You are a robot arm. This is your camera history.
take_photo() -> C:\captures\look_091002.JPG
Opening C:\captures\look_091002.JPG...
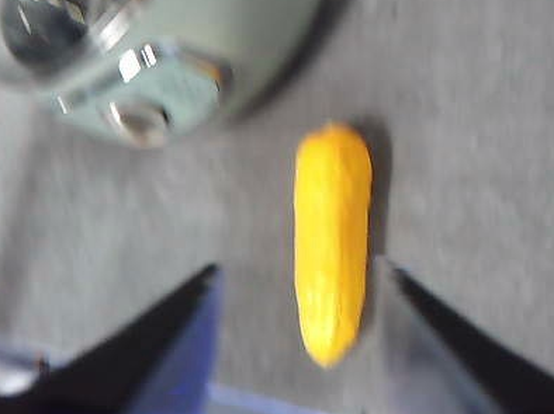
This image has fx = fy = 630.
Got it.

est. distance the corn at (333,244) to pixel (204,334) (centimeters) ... 25
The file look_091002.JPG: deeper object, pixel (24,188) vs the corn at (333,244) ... pixel (24,188)
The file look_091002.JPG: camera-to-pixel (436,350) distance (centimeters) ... 10
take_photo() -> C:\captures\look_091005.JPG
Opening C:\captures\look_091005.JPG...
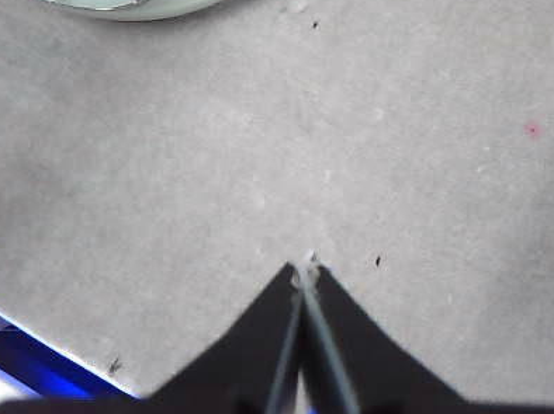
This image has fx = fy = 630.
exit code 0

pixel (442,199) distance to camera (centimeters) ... 39
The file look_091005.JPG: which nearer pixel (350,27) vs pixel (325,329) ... pixel (325,329)
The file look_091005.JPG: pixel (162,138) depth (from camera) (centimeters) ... 41
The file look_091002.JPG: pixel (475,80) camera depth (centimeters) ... 35
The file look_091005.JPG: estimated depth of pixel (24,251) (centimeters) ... 39
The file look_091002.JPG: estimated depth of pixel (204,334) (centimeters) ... 11
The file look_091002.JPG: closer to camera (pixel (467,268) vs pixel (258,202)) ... pixel (467,268)
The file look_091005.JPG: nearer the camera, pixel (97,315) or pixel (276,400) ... pixel (276,400)
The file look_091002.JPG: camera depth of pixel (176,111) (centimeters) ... 39
